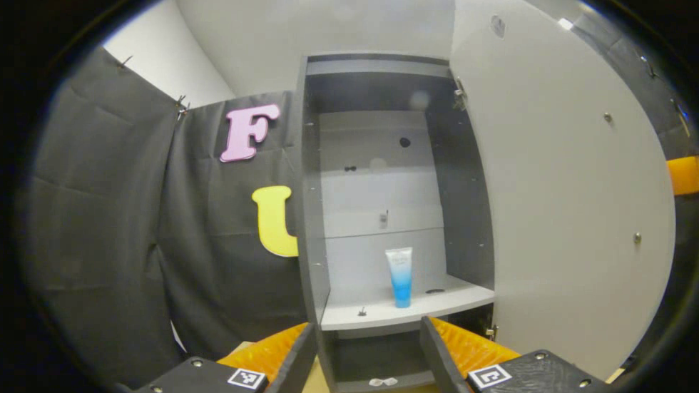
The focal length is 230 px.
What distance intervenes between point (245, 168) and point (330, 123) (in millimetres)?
460

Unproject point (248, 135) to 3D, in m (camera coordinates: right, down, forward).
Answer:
(-0.486, -0.336, 0.988)

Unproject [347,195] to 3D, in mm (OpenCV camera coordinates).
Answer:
(-6, -3, 702)

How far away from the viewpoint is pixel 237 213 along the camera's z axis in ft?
2.837

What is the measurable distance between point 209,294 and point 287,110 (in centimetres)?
104.1

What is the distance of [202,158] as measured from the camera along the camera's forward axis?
0.919 meters

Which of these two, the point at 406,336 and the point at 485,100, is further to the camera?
the point at 406,336

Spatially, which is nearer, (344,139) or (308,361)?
(308,361)

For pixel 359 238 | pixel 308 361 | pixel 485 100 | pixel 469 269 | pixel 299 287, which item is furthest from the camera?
pixel 299 287

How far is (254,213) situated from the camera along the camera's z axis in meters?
0.871

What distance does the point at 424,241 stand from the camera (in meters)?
0.679

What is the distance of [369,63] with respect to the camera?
0.484 m

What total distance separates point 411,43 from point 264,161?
1.872 m

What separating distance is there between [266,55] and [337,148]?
1.948m

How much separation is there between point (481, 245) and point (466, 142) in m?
0.285

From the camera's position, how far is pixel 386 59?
1.595 ft

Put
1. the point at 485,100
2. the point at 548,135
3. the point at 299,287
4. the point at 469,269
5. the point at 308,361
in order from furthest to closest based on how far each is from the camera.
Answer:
the point at 299,287 > the point at 469,269 > the point at 485,100 > the point at 548,135 > the point at 308,361

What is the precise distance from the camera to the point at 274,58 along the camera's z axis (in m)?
1.838

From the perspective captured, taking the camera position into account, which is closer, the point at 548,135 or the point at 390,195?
the point at 548,135

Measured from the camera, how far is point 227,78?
1995mm

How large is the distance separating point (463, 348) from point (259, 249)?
0.858 m

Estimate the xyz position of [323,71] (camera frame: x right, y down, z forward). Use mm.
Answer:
(-68, -345, 476)

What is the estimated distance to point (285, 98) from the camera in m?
1.080
